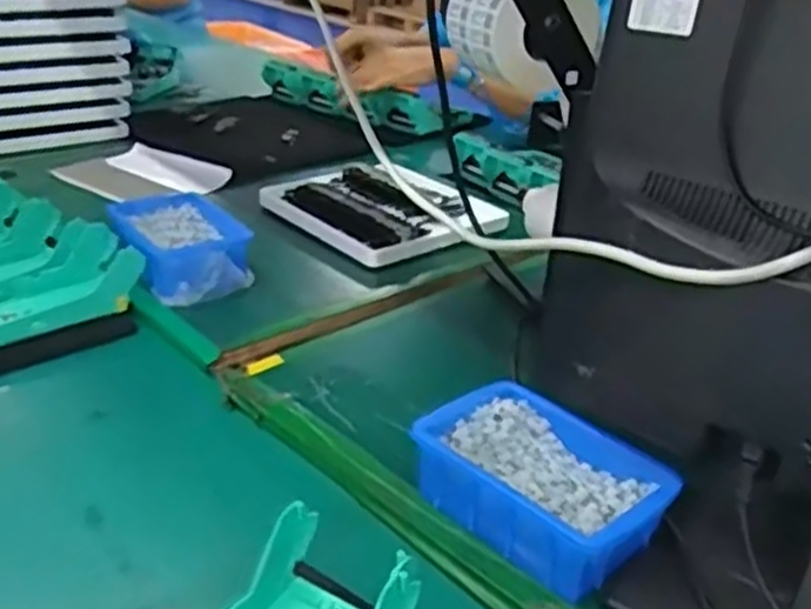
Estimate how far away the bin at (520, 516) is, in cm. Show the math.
Edge pixels: (425, 415), (638, 549)
Physical size ≈ 16.1 cm
Size in the image = √((638 - 425)² + (549 - 415)²) = 252 px
Focal length ≈ 860 px
Depth = focal length × physical size / size in the image = 860 × 16.1 / 252 = 54.9 cm
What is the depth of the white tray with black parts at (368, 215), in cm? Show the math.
Edge pixels: (259, 191), (508, 221)
Physical size ≈ 29.9 cm
Size in the image = √((508 - 259)² + (221 - 191)²) = 251 px
Depth = focal length × physical size / size in the image = 860 × 29.9 / 251 = 102.4 cm
